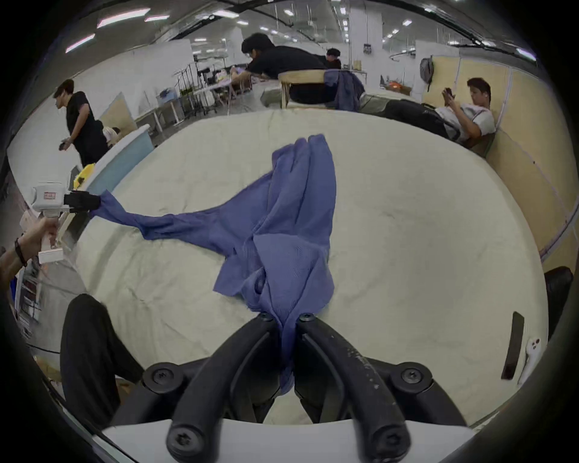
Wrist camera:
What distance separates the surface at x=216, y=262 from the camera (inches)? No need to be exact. 11 in
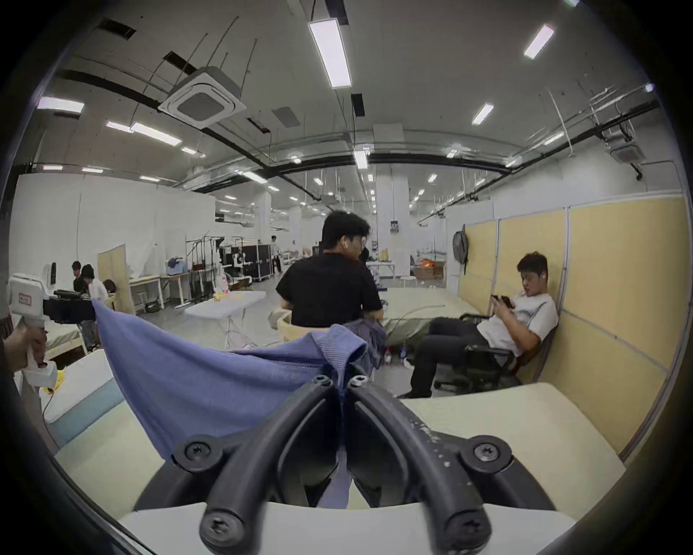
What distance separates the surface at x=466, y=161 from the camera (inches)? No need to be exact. 191 in
